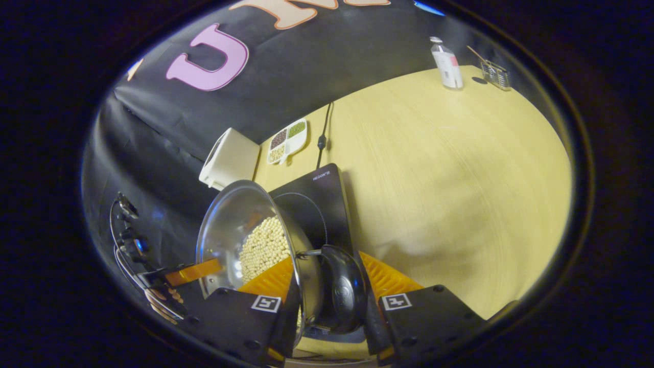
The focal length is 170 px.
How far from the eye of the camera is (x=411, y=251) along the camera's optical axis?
0.647 ft

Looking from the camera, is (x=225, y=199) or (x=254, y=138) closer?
(x=225, y=199)

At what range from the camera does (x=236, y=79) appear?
0.332m

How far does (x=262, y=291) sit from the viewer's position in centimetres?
7.4

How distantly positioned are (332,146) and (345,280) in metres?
0.348

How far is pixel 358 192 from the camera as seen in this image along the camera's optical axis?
0.290m

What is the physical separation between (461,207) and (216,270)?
16.97 inches

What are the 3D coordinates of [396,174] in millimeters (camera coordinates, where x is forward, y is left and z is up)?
(265, -120, 28)

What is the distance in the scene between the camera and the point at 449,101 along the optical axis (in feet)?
0.823

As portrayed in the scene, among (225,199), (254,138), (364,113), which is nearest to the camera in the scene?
(225,199)

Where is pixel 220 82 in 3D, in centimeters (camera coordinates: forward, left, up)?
(32.1, 33.6, 37.5)

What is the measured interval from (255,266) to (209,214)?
13.7 cm

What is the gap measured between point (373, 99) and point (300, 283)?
0.486 metres

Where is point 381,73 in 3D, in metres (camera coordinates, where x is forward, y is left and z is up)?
(0.367, -0.166, 0.403)

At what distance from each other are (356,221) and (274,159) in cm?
32.9

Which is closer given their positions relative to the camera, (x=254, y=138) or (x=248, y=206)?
(x=248, y=206)

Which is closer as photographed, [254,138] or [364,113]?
[364,113]

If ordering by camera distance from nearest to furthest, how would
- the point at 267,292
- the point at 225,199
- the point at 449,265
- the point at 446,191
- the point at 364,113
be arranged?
the point at 267,292 → the point at 449,265 → the point at 446,191 → the point at 225,199 → the point at 364,113

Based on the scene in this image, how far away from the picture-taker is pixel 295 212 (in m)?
0.271

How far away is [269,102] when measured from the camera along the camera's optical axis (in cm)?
43.8

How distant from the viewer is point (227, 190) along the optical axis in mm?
225

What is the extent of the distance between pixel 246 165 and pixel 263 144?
5.98 inches

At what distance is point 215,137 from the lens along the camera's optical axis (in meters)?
0.496
